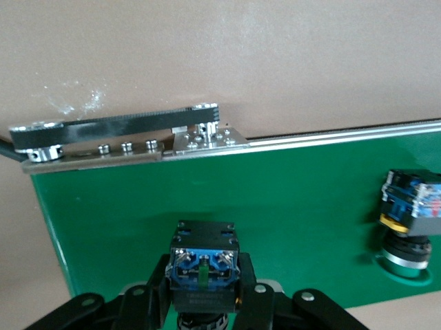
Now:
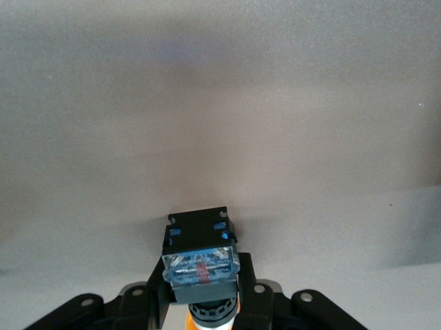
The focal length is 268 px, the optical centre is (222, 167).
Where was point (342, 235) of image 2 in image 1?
[33, 286]
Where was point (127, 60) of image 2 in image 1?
out of view
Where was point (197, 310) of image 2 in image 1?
moved
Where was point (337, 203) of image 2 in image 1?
[15, 265]
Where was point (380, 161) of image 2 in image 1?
[30, 238]
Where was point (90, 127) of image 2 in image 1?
out of view
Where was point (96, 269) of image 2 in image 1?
out of view
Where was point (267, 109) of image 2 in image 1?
out of view
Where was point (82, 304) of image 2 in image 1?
on the gripper
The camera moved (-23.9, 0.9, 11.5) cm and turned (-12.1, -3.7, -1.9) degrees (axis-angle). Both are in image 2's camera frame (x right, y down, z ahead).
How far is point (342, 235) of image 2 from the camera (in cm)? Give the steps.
In image 1: (33, 286)
Lens distortion: small
Corrected for the turn = (33, 286) rotated by (12.1, 3.7, 1.9) degrees = (66, 215)
Shift in x = 66 - 342 = -276 px
Pixels from centre = 66 - 222 = -156 px
Depth = (focal length * move right - pixels from centre * move ahead) / shift = (268 * (-23.9) - (-156) * 11.5) / (-276) = (-6405.2 - (-1794)) / (-276) = -4611.2 / (-276) = 16.7 cm
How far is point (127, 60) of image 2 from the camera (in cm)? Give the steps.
In image 1: out of view, so can't triangulate
Estimated depth ~ 10.4 cm
